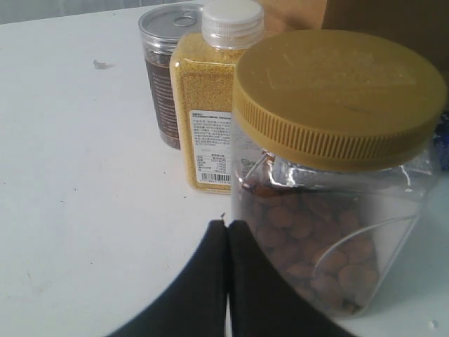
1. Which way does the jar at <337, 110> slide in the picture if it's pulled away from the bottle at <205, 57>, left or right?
right
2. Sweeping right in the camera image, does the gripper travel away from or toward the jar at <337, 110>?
toward
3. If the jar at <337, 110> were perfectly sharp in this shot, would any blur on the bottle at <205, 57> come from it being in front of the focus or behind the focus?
behind the focus
